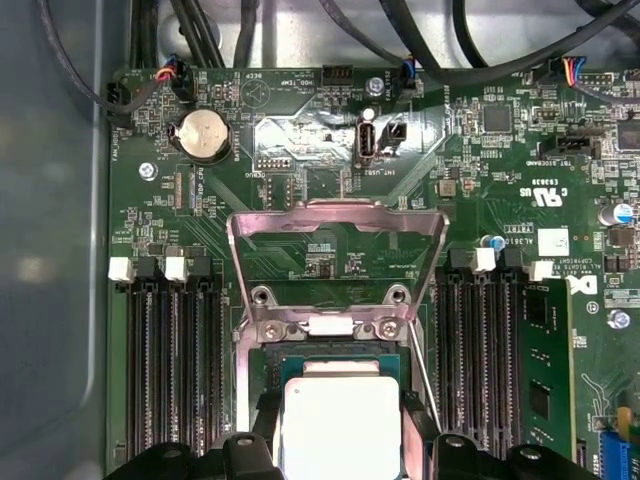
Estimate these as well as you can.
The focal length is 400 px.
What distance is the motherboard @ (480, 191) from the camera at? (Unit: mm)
166 millimeters
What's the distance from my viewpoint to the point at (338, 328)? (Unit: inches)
6.1 inches
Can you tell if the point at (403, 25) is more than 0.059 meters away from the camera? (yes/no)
yes
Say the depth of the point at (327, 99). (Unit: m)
0.167 meters
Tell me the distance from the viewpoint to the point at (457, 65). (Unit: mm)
181 millimeters
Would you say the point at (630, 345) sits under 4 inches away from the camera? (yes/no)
no
